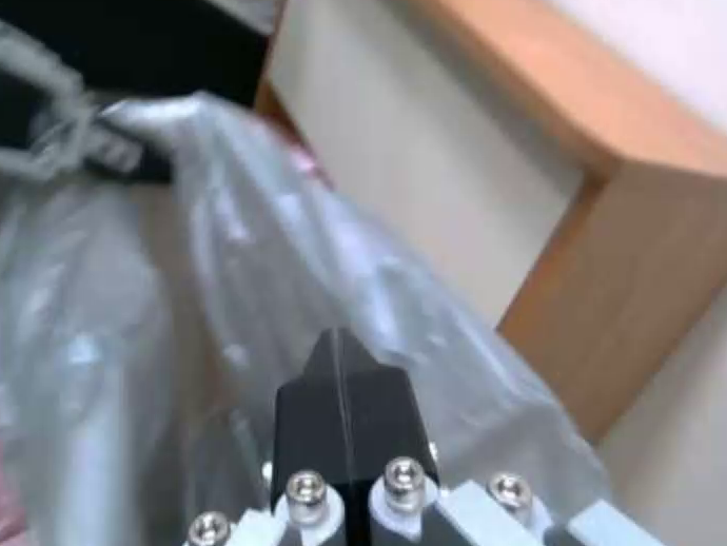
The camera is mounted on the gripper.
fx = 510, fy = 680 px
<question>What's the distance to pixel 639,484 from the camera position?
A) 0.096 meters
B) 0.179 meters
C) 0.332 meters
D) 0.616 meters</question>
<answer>D</answer>
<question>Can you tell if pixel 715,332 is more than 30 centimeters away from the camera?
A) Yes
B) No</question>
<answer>A</answer>
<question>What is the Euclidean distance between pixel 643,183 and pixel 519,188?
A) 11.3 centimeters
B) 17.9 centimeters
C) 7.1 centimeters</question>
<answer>C</answer>
